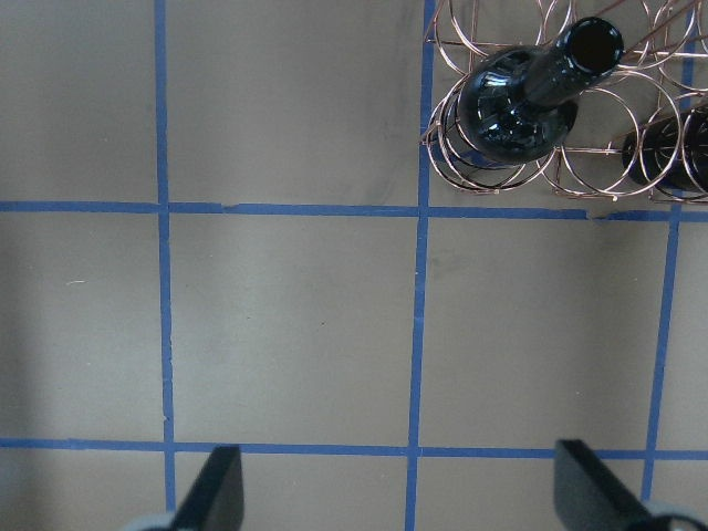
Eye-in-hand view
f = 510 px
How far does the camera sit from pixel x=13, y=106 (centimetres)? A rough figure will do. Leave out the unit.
47
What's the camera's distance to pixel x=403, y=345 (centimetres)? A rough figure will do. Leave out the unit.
50
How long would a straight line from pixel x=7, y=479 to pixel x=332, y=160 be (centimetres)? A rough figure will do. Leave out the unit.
46
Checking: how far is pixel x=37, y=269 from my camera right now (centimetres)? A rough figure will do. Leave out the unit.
49
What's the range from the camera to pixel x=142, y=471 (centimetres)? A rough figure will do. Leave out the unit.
52
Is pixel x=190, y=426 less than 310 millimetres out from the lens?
No
